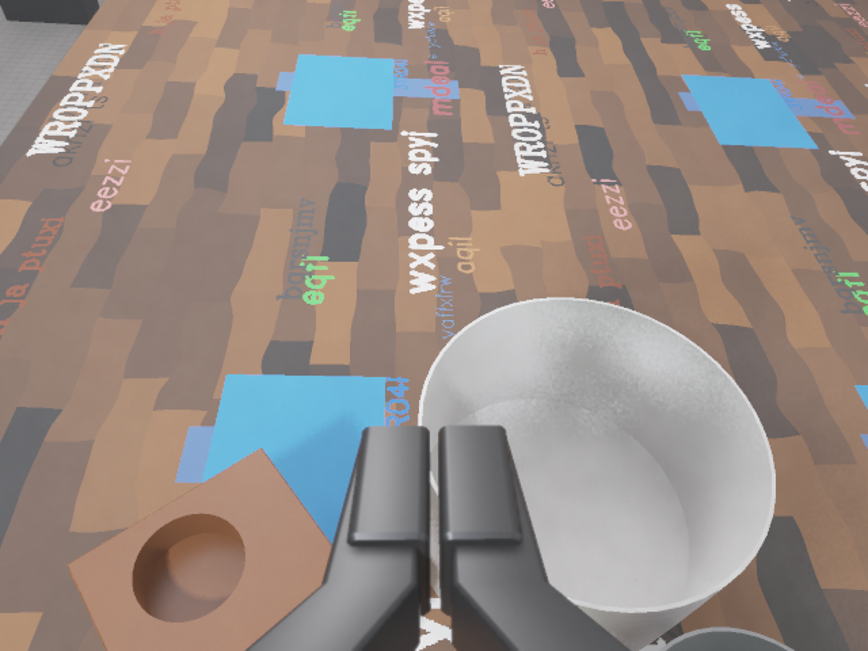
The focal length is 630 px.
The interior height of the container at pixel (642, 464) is 0.07 meters.
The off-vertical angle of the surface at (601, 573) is 90°.
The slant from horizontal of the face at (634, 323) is 90°.
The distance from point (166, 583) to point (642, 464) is 0.22 meters.
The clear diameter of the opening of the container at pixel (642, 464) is 0.13 meters.
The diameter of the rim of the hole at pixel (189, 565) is 0.03 meters.
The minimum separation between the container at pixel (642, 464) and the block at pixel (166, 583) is 0.03 meters.
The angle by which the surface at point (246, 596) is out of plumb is 90°.
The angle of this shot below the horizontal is 49°.
